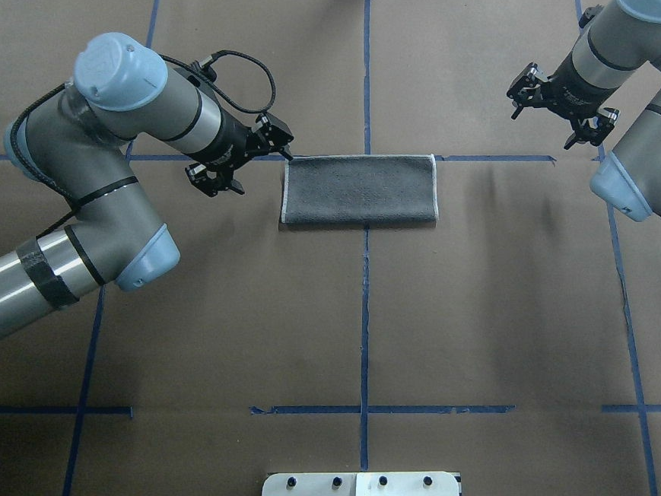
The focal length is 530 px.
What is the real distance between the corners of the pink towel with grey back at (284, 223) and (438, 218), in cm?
24.7
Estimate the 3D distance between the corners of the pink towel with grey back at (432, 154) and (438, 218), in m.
0.113
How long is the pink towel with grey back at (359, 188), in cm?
25.1
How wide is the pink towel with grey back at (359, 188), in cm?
11.9
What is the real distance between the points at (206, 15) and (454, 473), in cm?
88.7
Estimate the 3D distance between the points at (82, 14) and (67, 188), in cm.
59.5
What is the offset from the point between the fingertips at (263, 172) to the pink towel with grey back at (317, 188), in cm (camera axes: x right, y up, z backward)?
7.7, -2.1, -5.3
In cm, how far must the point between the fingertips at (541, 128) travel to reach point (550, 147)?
9.7
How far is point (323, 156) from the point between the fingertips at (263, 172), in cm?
11.6
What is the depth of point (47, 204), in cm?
86.0
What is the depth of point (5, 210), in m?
0.857
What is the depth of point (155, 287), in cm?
81.8
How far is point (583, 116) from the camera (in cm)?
73.3
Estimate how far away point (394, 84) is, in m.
0.946
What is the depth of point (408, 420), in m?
0.749
